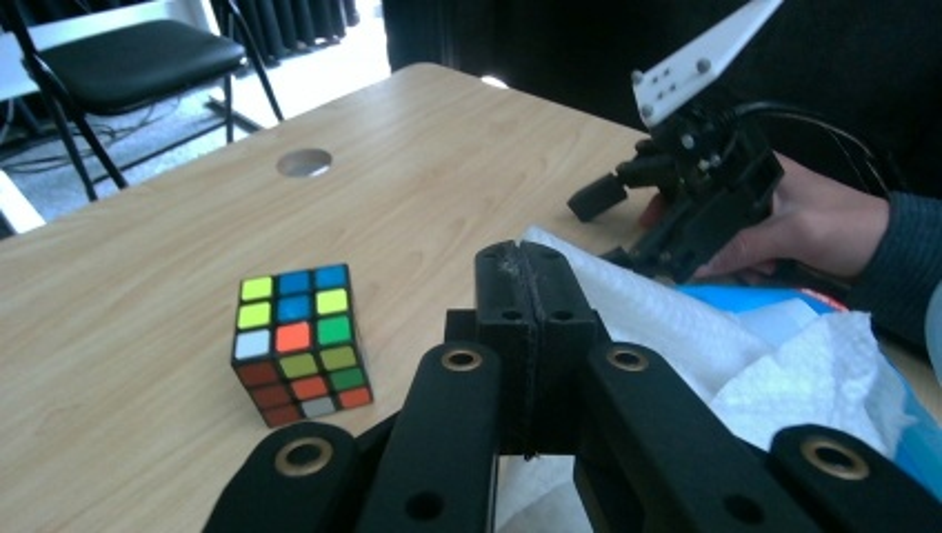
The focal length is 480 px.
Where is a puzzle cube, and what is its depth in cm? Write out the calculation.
Location: (298, 369)
Endpoints: (233, 358), (355, 334)
Apparent size = √((355 - 233)² + (358 - 334)²) = 124 px
Real size ≈ 5.4 cm
Distance from the camera = focal length × real size / apparent size = 480 × 5.4 / 124 = 20.9 cm
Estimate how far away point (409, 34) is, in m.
1.03
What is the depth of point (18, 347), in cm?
28.8
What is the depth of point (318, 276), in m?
0.25
